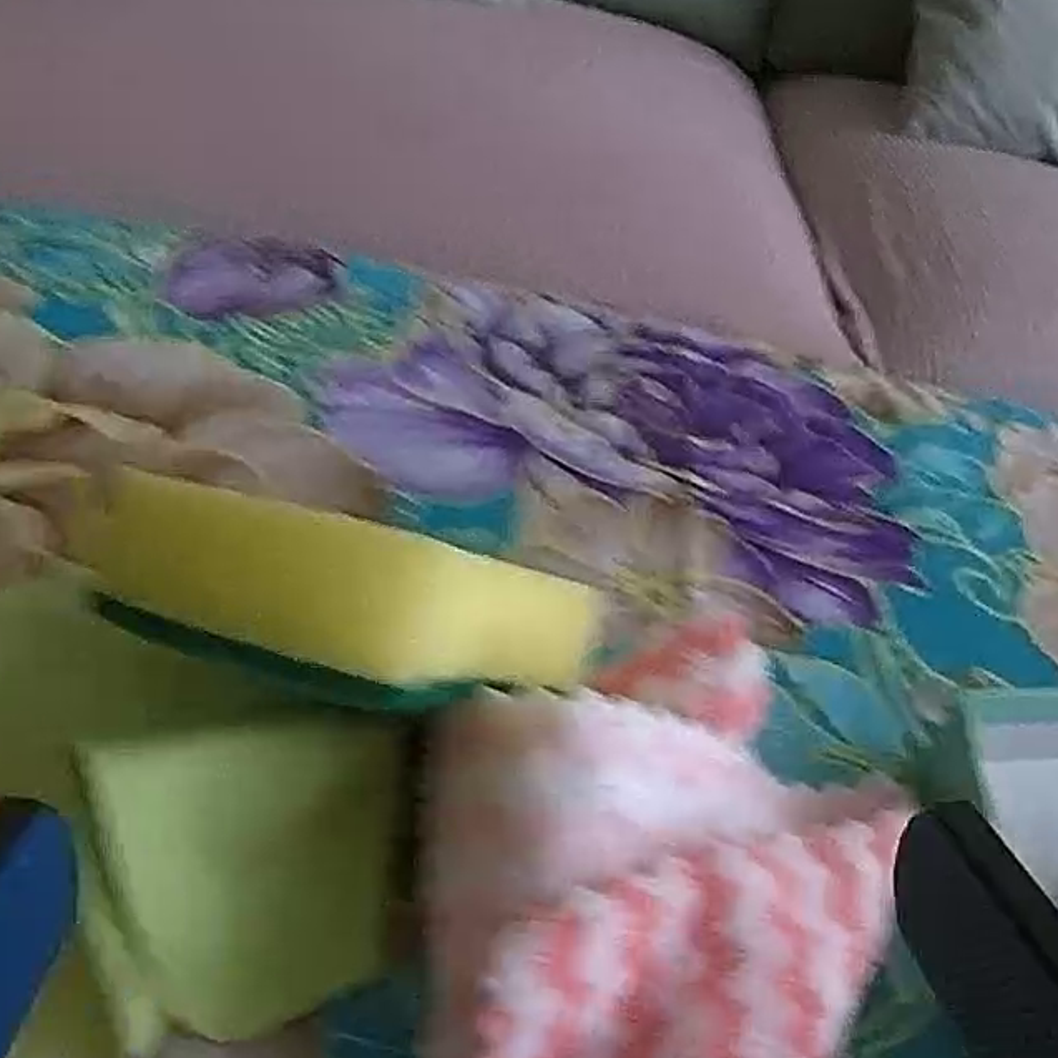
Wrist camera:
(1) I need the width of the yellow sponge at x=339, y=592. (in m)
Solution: Best guess: 0.024 m.
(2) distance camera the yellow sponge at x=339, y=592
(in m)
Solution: Approximately 0.161 m.
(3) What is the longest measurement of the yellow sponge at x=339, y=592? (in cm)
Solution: Probably 11.0 cm.
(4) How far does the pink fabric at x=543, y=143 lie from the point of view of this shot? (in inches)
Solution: 20.9 in.
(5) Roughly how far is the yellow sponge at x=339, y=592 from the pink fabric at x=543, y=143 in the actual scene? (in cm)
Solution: Approximately 43.5 cm.
